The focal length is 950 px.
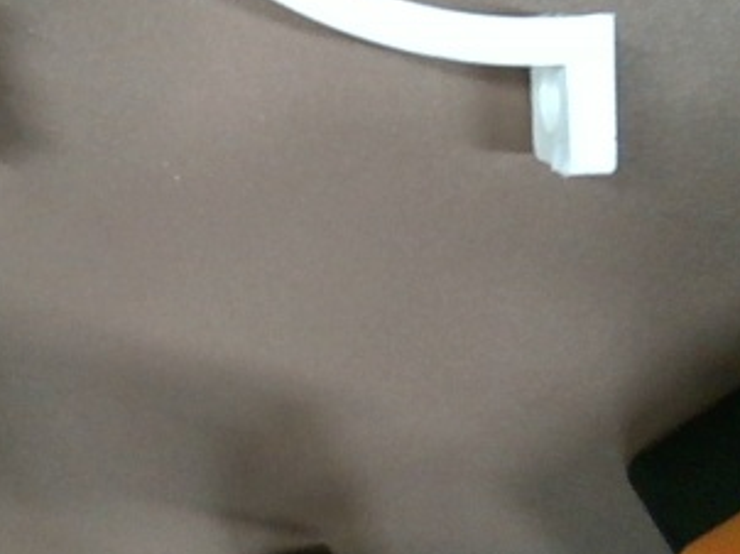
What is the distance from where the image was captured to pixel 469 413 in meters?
0.197

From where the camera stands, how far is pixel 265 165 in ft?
0.581

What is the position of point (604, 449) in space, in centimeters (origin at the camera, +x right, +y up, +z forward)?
(4.8, -3.6, 20.3)

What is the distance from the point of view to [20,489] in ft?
0.640

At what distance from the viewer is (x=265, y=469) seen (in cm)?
19.8

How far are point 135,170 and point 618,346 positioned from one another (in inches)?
3.97

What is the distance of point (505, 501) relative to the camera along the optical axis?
0.672 ft

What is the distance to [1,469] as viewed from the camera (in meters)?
0.193

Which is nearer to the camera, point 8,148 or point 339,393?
point 8,148

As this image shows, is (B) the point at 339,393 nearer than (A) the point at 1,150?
No

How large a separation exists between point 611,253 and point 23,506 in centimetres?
13.2

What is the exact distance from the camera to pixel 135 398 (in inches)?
7.50

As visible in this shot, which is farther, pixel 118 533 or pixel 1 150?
pixel 118 533

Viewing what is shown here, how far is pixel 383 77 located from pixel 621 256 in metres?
0.058

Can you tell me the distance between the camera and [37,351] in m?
0.185

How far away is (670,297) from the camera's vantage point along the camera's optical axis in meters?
0.192

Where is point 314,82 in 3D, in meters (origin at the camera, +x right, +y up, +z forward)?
(-0.010, 0.035, 0.173)

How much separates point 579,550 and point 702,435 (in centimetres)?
3.8

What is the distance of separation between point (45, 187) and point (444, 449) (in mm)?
96

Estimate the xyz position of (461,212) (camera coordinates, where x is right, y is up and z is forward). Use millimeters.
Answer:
(17, 12, 183)

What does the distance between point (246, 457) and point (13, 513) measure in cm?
5.3
